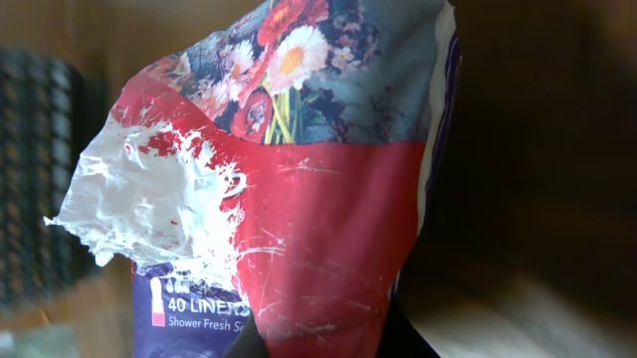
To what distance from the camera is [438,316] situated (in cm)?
11.7

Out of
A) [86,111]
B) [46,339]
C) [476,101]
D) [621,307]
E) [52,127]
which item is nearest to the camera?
[621,307]

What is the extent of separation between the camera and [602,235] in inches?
3.31

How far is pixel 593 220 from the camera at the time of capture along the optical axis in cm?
8.5

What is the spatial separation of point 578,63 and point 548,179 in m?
0.033

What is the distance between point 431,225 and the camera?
118 mm

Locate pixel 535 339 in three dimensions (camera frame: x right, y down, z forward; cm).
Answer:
(6.6, 4.8, 9.5)

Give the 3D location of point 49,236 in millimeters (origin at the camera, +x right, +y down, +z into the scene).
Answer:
(-369, 81, 442)

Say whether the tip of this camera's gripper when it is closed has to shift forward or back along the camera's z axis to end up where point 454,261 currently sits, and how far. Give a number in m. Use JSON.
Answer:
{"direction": "forward", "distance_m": 0.017}

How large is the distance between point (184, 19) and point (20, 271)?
0.413 m

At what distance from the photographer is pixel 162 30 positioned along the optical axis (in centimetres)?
31.2

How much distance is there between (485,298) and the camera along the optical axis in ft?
0.345

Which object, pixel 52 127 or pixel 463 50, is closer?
pixel 463 50

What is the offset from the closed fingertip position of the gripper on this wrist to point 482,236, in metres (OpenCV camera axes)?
(0.055, -0.016, 0.011)

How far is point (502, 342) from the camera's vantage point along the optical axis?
0.333 ft

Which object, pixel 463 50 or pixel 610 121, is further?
pixel 463 50

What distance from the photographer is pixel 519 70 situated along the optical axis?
9.7 cm

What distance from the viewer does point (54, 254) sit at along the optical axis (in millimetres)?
451

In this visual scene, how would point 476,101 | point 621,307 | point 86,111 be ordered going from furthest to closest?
point 86,111 > point 476,101 > point 621,307

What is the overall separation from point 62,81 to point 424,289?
515mm

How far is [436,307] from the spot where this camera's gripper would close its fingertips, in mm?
51

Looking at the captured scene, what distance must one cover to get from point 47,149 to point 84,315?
0.411m

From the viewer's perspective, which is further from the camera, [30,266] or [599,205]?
[30,266]

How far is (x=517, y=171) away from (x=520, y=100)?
0.021 meters

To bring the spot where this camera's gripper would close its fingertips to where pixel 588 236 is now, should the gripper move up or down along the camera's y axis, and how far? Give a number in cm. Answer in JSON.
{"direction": "up", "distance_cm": 1.9}

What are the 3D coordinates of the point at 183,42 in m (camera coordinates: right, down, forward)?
(-0.113, -0.116, 0.275)

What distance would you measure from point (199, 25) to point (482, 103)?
23.0cm
